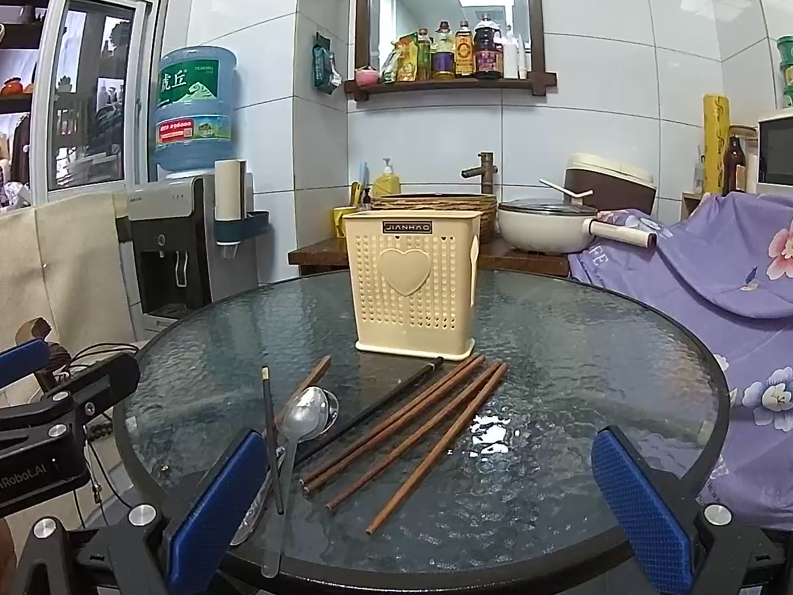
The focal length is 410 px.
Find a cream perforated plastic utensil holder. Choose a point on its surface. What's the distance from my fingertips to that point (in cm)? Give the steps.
Where the fingertips would meet: pixel (429, 423), depth ≈ 12.9 cm
Cream perforated plastic utensil holder: pixel (415, 296), depth ≈ 42.9 cm
Forward = object depth - fingertip depth = 42.9 - 12.9 = 30.0 cm
Right of the fingertips ≈ -1.3 cm
Down from the fingertips ≈ -5.3 cm
Total distance = √(forward² + right² + down²) = √(30.0² + (-1.3)² + (-5.3)²) = 30.5 cm
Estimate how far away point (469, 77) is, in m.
1.22
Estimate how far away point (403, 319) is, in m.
0.44
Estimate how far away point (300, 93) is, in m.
1.10
